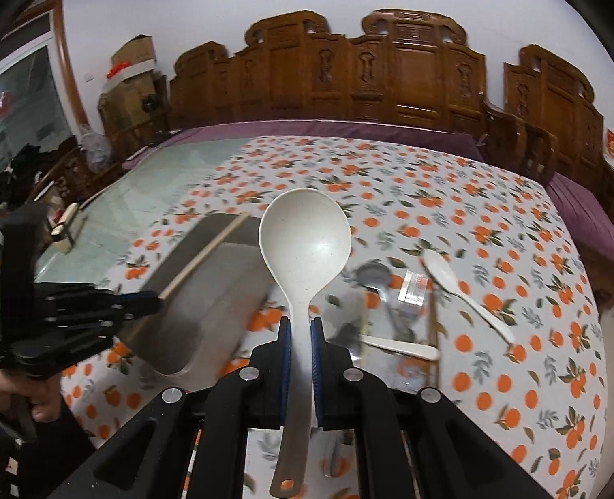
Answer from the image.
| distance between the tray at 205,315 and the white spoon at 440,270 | 11 inches |
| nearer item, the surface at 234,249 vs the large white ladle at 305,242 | the large white ladle at 305,242 |
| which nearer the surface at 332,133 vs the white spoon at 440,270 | the white spoon at 440,270 |
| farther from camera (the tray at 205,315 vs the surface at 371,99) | the surface at 371,99 |
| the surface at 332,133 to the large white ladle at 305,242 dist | 39 inches |
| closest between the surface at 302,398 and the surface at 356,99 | the surface at 302,398 |
